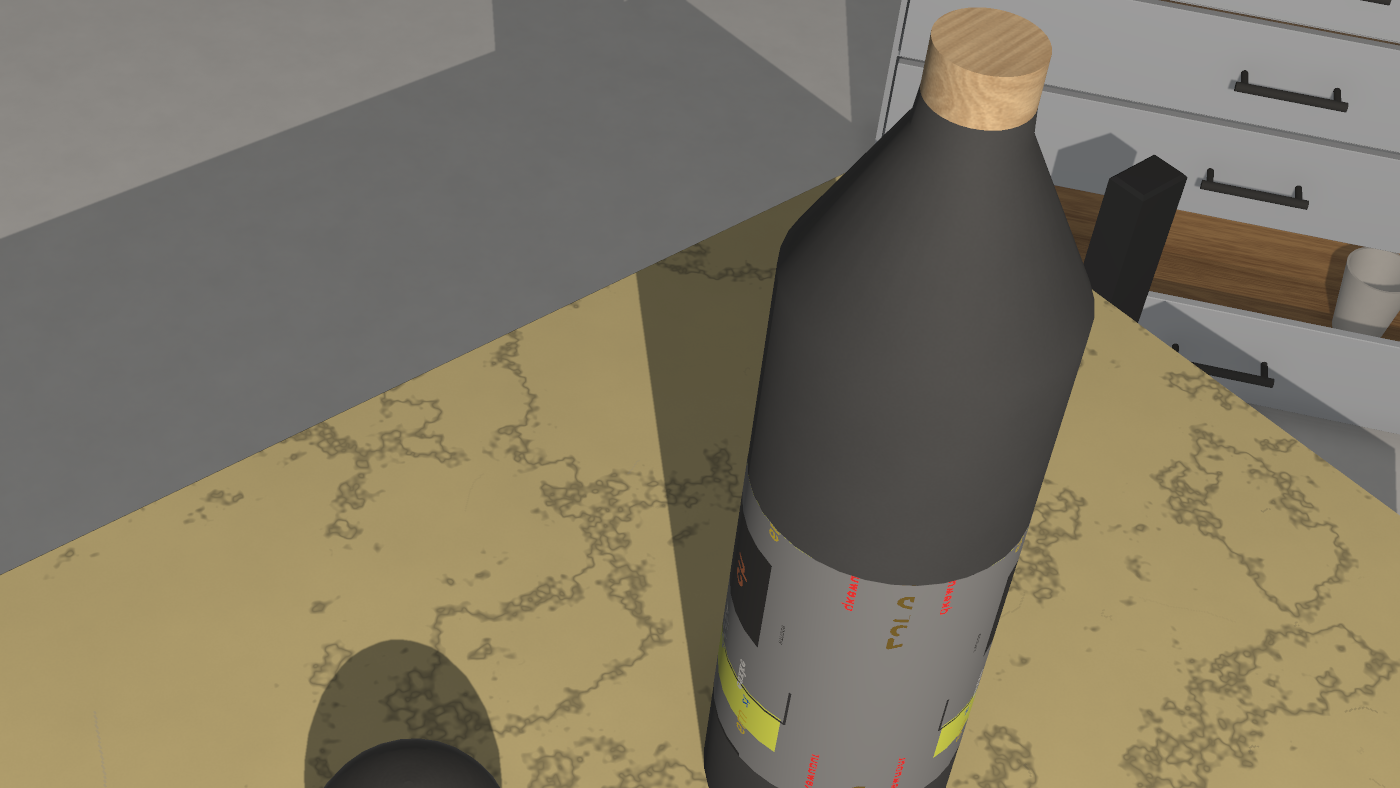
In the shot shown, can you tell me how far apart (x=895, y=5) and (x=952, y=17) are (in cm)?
234.8

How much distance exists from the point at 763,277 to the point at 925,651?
0.33 m

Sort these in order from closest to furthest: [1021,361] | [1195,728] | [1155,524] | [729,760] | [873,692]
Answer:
[1021,361] < [873,692] < [729,760] < [1195,728] < [1155,524]

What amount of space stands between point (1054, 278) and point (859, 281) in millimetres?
51

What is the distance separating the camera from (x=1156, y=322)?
6.990ft

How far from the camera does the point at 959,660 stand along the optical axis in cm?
57.0

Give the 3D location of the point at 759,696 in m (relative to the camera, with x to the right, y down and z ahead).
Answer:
(0.019, 0.097, 0.594)

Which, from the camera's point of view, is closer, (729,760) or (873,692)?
(873,692)

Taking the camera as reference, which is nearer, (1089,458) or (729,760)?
(729,760)

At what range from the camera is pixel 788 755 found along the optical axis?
60.2cm

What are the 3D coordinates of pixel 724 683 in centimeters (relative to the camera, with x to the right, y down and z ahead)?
(0.8, 9.7, 61.8)

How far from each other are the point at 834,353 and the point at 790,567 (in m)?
0.09

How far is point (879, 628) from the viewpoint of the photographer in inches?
21.50

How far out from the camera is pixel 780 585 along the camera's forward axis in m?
0.56

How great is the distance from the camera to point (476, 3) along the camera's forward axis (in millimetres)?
2657

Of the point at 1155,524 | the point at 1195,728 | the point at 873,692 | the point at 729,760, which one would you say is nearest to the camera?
the point at 873,692

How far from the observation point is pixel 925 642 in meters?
0.55

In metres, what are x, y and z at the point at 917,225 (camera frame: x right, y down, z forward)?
(0.055, -0.043, 0.468)

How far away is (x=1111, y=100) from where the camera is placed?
2.14m

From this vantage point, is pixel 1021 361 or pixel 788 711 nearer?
pixel 1021 361

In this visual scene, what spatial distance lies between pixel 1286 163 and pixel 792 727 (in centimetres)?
171.6

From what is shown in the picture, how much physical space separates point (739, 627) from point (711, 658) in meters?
0.11

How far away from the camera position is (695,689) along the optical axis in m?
0.69
